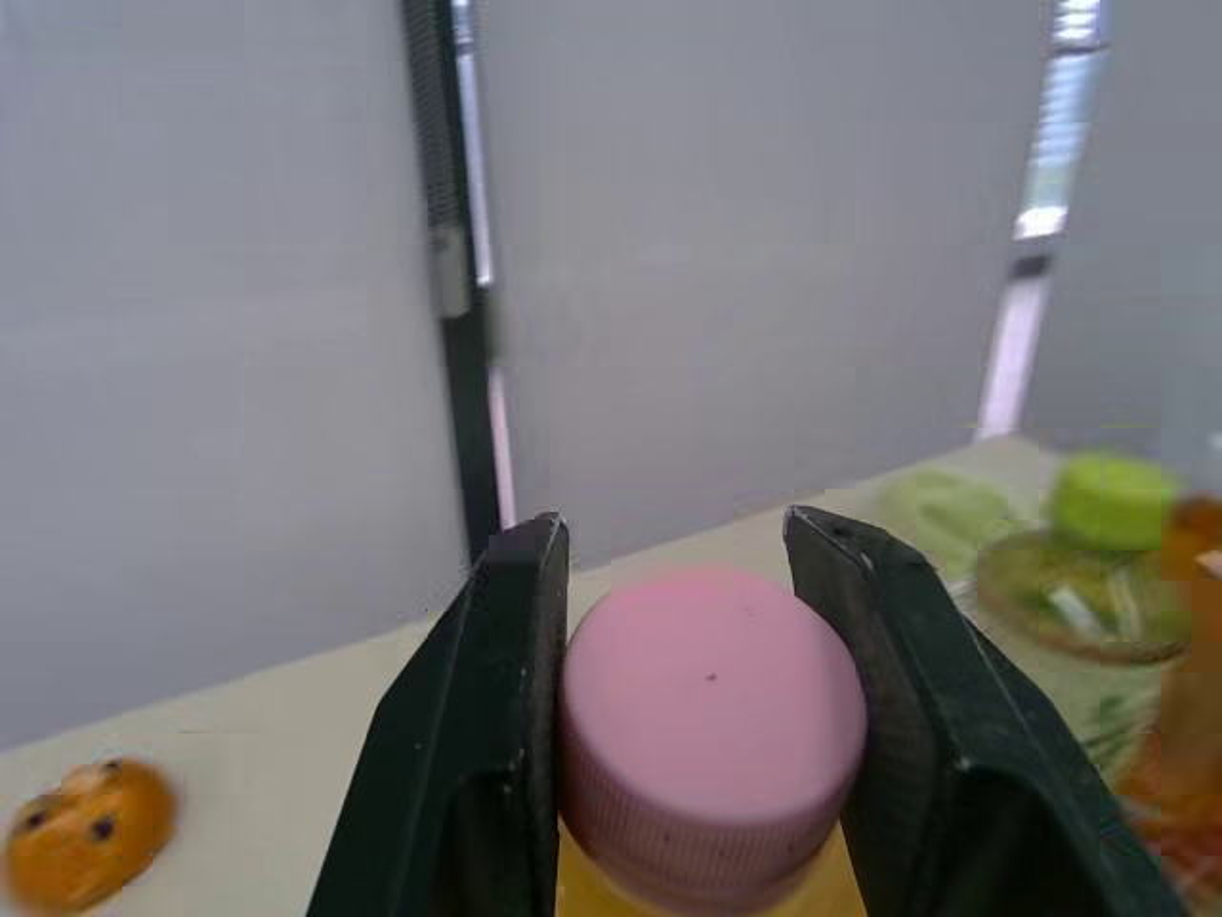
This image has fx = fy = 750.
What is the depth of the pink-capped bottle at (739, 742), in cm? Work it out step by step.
True span: about 2.8 cm
Edges: (562, 741), (863, 744)
Span in pixels = sqrt((863 - 562)^2 + (744 - 741)^2) = 301 px
Depth = focal length * true span / span in pixels = 750 * 2.8 / 301 = 7.0 cm
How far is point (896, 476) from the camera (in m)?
0.698
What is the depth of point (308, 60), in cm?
54.9
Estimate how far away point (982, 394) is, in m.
1.046
